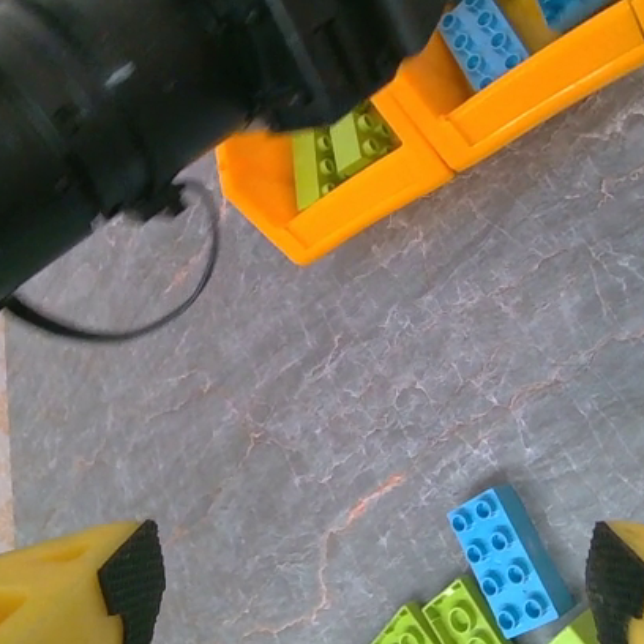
<question>If the image centre were the origin and the x-axis pointed right, would the blue brick at 524,589's x value be negative or positive?</question>
<answer>positive</answer>
<question>To set a cup down right next to the blue brick at 524,589, which side of the image should it go on, right or left?</question>
<answer>right</answer>
